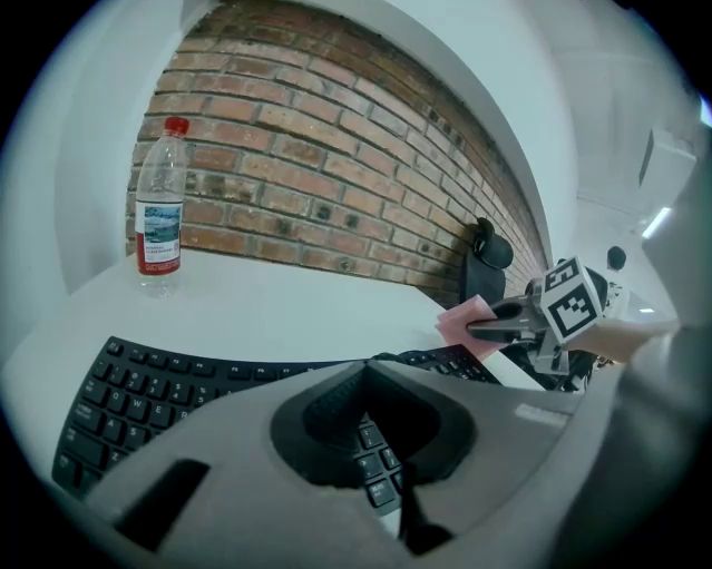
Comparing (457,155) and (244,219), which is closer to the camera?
(244,219)

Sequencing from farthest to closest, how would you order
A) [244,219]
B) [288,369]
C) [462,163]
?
1. [462,163]
2. [244,219]
3. [288,369]

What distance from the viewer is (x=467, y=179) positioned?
1.642ft

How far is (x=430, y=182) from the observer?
1.488ft

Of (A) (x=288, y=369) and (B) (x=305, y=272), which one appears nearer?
(A) (x=288, y=369)

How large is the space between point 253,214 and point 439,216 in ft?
1.851

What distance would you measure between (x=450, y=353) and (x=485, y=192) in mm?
745

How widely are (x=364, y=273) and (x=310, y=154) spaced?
13.78 inches

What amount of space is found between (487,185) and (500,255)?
317 millimetres

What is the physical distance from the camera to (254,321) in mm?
198

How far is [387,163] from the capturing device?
0.384m

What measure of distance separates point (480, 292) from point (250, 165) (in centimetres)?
77.5

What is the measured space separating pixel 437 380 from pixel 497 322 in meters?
0.220

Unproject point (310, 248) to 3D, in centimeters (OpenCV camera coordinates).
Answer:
(-11.7, -9.1, 41.5)

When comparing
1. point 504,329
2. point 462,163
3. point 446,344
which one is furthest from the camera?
point 462,163

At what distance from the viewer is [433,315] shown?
40.7 cm

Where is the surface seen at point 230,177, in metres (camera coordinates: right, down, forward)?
(-0.270, -0.227, 0.273)

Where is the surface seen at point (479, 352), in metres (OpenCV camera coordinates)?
(0.217, 0.121, 0.243)

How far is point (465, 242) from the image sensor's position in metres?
0.634

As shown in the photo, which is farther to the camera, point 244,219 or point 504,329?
point 244,219

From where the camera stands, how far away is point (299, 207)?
0.361m

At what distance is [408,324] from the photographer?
0.324 metres

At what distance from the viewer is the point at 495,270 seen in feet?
1.970
